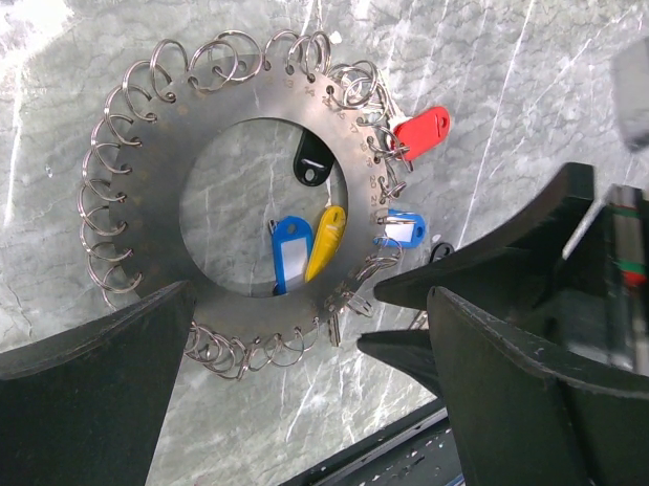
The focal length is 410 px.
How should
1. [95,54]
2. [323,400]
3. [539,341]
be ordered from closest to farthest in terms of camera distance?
[539,341], [95,54], [323,400]

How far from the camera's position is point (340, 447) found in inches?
10.87

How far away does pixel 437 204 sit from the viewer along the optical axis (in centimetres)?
27.2

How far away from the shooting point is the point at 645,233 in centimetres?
13.2

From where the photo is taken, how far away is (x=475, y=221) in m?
0.30

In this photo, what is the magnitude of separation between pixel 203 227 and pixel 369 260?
0.314 ft

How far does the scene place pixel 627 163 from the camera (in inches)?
16.07

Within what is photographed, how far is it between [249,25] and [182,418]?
0.19m

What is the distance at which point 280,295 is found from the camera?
0.21 m

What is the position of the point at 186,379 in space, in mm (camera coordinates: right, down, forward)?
(-69, 68, 204)

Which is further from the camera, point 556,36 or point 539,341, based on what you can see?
point 556,36

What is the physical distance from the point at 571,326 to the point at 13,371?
13.3cm

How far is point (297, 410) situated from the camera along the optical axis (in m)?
0.25

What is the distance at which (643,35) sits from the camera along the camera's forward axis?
368 millimetres

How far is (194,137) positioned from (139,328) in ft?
0.33

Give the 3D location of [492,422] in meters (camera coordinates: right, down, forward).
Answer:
(0.038, 0.041, 0.092)

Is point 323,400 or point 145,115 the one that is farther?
point 323,400

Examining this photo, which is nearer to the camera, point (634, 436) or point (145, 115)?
point (634, 436)

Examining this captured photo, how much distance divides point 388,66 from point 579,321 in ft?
0.55

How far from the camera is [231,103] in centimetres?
18.4

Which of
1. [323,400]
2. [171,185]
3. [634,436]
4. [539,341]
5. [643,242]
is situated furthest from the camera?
[323,400]

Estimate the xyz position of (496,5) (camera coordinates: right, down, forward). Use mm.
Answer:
(110, -152, 260)

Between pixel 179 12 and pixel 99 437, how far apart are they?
15.6cm
